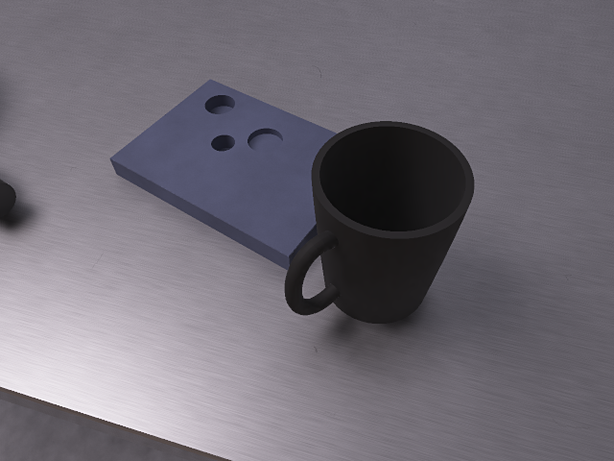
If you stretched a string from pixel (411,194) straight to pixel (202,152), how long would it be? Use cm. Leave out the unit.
17.6
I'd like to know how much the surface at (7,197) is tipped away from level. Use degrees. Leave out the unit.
90
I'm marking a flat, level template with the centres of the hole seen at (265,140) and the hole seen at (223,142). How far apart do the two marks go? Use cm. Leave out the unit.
3.5
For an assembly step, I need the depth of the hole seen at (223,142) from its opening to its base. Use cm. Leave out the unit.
1.5
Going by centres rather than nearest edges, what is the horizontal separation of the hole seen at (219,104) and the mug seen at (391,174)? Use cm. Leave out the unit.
21.0
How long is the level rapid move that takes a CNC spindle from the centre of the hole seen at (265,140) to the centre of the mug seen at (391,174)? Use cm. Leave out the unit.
14.8
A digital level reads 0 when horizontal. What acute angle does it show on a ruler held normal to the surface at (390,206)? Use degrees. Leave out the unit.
5
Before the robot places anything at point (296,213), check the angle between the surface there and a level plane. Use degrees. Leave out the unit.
0
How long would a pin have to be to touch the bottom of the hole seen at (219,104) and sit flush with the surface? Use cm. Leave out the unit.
1.2
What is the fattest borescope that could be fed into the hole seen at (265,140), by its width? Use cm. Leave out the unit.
2.9
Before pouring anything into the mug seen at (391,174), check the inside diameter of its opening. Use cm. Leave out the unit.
7.9
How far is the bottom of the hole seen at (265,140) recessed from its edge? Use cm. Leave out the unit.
0.6
